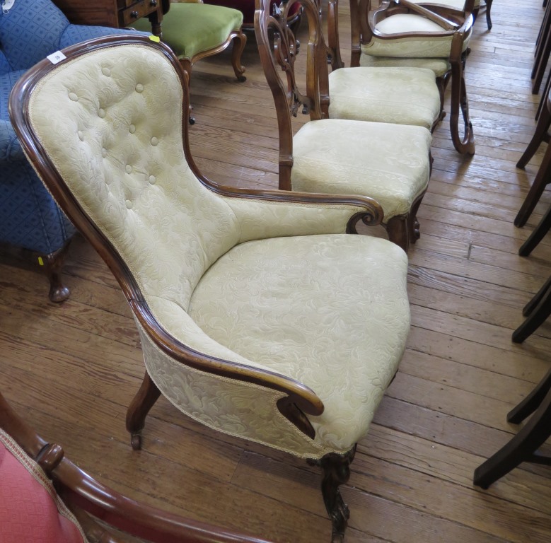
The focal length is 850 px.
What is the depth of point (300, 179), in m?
2.566
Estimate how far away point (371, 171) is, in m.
2.523
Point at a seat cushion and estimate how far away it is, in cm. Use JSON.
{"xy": [314, 319], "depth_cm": 201.5}
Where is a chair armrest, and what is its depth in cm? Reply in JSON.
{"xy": [299, 213], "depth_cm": 227.1}
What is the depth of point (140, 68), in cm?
201.1
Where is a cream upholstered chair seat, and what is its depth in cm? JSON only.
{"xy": [363, 161], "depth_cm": 255.8}
